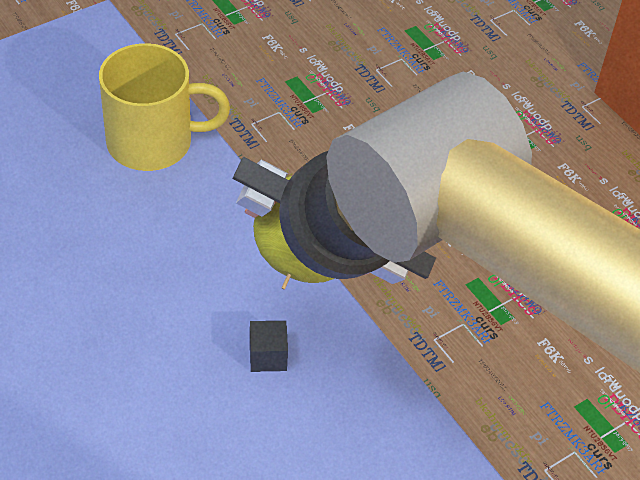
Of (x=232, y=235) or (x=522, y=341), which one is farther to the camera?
(x=522, y=341)

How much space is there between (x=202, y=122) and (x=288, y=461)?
0.352 meters

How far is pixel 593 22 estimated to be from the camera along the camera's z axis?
95.69 inches

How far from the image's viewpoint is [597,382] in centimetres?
193.1

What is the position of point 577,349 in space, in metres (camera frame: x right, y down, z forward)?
(0.386, 0.164, 1.966)

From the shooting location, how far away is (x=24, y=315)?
1.107 metres

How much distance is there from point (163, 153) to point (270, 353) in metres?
0.244

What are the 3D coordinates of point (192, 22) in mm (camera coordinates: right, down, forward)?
(-231, -394, 2372)

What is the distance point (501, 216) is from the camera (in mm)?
591

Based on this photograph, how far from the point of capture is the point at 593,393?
1918 mm

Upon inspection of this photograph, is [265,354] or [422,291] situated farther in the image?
[422,291]

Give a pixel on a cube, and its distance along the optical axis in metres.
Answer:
[268,346], 1.064 metres

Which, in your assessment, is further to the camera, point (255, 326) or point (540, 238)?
point (255, 326)

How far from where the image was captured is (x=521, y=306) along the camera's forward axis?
2.011 m

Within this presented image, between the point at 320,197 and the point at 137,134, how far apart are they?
49.3 cm

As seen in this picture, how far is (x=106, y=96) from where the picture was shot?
1.161m

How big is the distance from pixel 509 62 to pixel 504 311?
0.554 metres

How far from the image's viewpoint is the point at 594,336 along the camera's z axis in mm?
568
